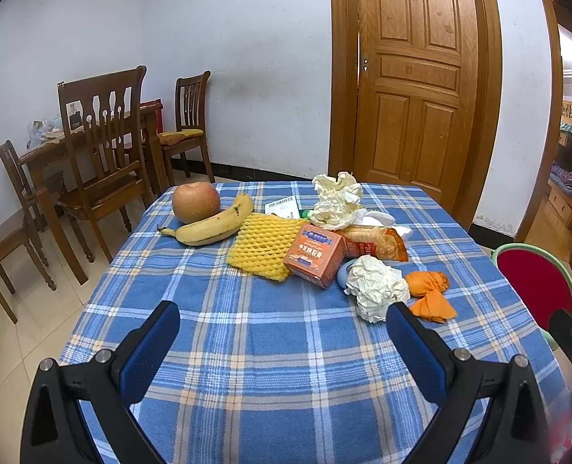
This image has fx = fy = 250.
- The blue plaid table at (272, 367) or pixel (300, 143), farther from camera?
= pixel (300, 143)
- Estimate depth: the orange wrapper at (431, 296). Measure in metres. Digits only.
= 0.215
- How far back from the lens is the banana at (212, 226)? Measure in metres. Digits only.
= 0.306
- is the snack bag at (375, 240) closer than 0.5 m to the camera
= yes
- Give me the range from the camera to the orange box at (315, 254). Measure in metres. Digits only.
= 0.231
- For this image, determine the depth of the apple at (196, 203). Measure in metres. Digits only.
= 0.328
